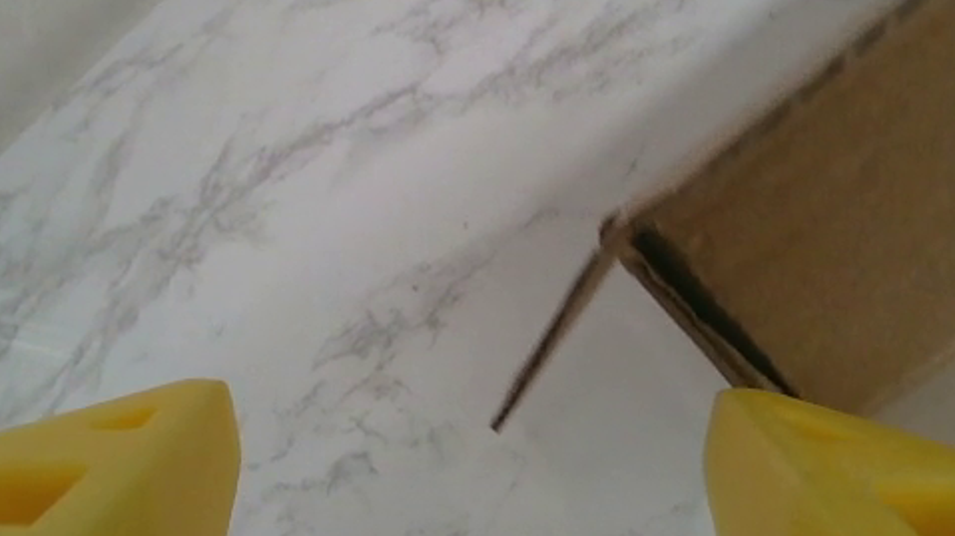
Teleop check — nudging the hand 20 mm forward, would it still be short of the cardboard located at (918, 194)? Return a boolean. true
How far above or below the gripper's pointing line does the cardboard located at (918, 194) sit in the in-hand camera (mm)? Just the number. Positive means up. 15
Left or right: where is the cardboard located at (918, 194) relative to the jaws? right
